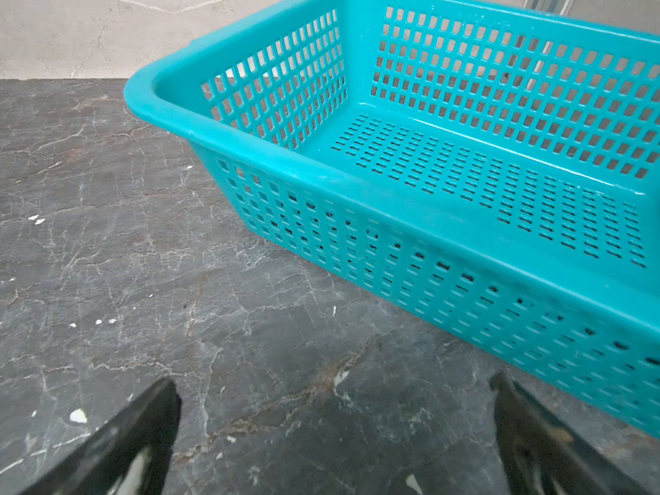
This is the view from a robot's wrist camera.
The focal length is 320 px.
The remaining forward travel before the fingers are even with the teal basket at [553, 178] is 0.206 m.
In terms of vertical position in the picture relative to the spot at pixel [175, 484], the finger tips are further up.
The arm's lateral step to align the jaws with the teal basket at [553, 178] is 0.187 m to the right.
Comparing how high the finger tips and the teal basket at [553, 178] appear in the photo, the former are lower.
